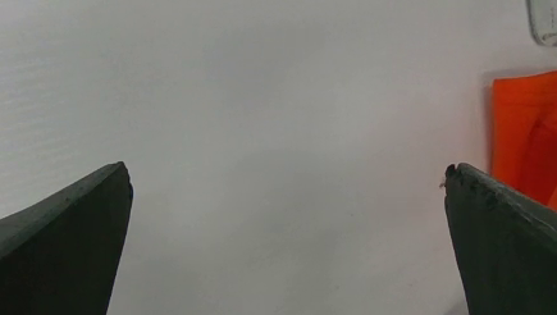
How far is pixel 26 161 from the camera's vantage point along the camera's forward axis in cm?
19.2

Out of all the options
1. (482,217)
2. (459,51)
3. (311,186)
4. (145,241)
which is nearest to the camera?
(482,217)

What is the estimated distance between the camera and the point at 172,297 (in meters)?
0.218

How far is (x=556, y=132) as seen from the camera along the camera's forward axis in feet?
0.921

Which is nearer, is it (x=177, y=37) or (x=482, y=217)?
(x=482, y=217)

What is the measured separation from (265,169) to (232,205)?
2.0cm

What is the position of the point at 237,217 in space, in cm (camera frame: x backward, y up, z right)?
(-22.7, -2.4, -1.6)

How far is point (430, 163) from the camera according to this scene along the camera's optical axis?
0.876ft

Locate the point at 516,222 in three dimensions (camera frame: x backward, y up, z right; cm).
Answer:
(-10.2, -1.2, 4.4)

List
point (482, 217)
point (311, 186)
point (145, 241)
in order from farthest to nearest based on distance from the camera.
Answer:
1. point (311, 186)
2. point (145, 241)
3. point (482, 217)

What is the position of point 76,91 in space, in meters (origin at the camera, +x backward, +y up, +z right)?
(-0.196, 0.024, -0.071)

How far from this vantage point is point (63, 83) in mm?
194

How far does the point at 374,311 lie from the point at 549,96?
14.1 centimetres

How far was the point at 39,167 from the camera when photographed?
0.193 m

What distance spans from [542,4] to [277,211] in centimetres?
18.3

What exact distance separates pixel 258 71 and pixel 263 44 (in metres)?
0.011

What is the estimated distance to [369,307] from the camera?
0.847 feet

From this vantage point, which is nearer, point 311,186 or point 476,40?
point 311,186

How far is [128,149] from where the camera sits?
206mm

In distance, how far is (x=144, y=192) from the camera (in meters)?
0.209

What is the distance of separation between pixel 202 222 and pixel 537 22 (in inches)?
8.05

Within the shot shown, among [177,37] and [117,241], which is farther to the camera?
[177,37]

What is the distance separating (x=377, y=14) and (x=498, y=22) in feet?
0.252
